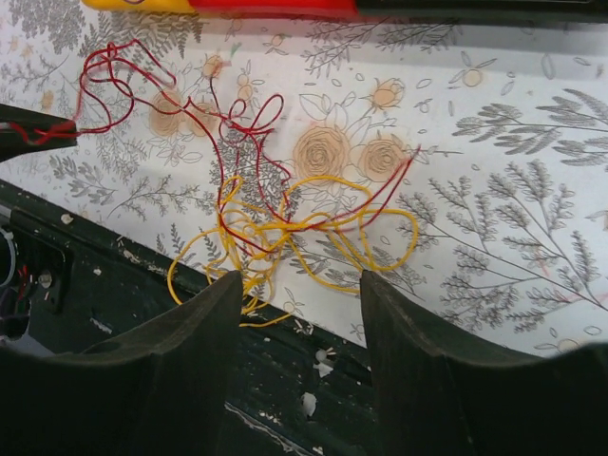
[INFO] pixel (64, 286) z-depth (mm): 377
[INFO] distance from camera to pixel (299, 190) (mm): 251
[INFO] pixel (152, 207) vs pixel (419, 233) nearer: pixel (419, 233)
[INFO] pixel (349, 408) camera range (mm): 243
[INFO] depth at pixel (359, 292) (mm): 234
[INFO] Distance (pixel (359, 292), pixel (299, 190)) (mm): 78
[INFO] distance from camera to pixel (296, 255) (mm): 253
